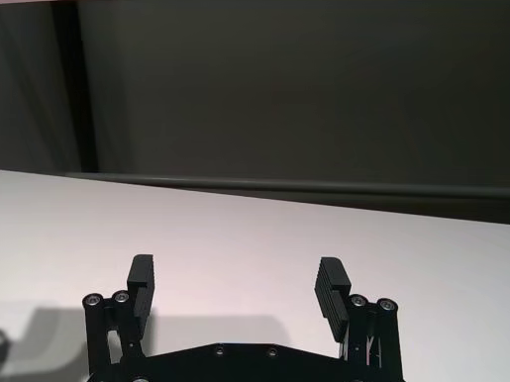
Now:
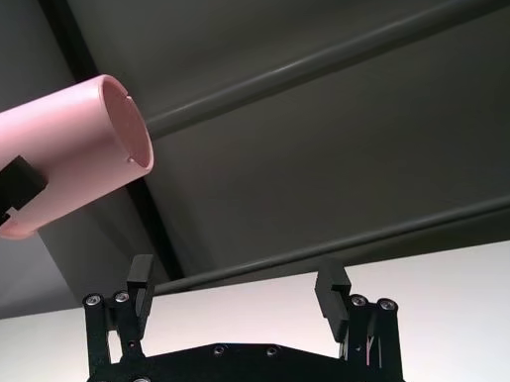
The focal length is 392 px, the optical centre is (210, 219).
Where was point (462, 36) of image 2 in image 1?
[455, 18]
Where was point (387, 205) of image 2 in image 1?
[323, 163]
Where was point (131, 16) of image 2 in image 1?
out of view
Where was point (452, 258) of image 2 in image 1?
[398, 220]
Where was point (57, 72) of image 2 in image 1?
out of view
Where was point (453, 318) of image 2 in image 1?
[393, 273]
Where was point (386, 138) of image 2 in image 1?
[348, 96]
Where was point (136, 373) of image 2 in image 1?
on the gripper
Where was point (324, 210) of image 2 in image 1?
[264, 148]
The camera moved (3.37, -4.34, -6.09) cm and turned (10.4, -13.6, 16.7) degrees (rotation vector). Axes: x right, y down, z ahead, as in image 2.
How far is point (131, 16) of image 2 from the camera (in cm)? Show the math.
Match in image 1: out of view, so can't triangulate
Depth by eye ≈ 87.5 cm
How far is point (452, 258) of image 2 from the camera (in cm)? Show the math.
Match in image 1: (398, 220)
Lens distortion: small
With the camera's turn undone = (398, 220) rotated by (-10.4, 13.6, -16.7) degrees = (532, 218)
Shift in x = 532 − 452 = 80 px
Pixels from centre = 532 − 210 = 322 px
Depth = (focal length × move right − pixels from centre × move ahead) / shift = (392 × 3.37 − 322 × (-6.09)) / 80 = (1321.04 − (-1960.98)) / 80 = 3282.02 / 80 = 41.0 cm
